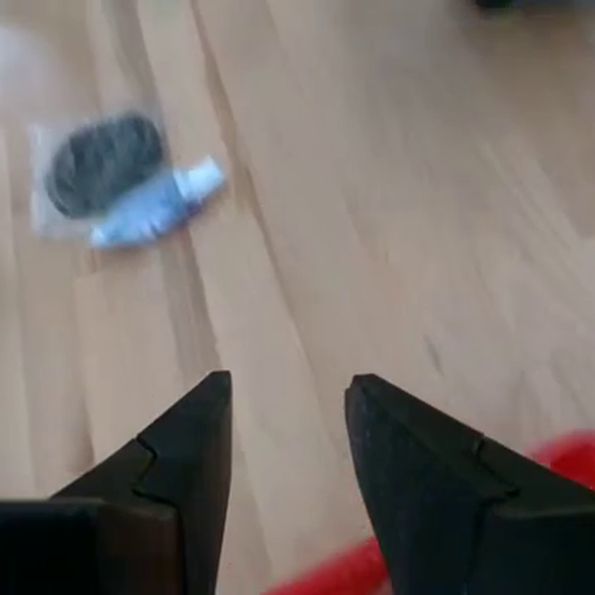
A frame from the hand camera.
The tube measures 1.2 inches across.
Lengthwise, the tube comes in at around 3.5 inches.
